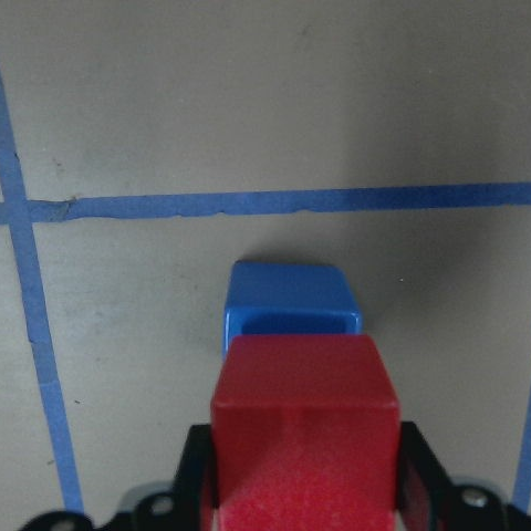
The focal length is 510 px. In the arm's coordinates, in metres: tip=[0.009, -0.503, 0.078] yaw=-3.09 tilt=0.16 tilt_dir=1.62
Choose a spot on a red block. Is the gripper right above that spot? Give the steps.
Red block: at (306, 404)
Where the gripper would land: (301, 450)
Gap right in the picture ≈ 0.001 m
Gap up in the picture ≈ 0.025 m
Picture right, in the arm's axes = (cos(yaw), sin(yaw)) = (cos(-3.09), sin(-3.09)) = (-0.999, -0.052)
Picture up, in the arm's axes = (-sin(yaw), cos(yaw)) = (0.052, -0.999)
Move = gap right × picture right + gap up × picture up = 0.001 × (-0.999, -0.052) + 0.025 × (0.052, -0.999) = (0.000, -0.025) m
New position = tip + move = (0.009, -0.503) + (0.000, -0.025) = (0.009, -0.528) m
Distance to move = √(0.000² + (-0.025)²) = 0.025 m
Lined up (within 0.02 m)? 0.025 ≥ 0.02, so no
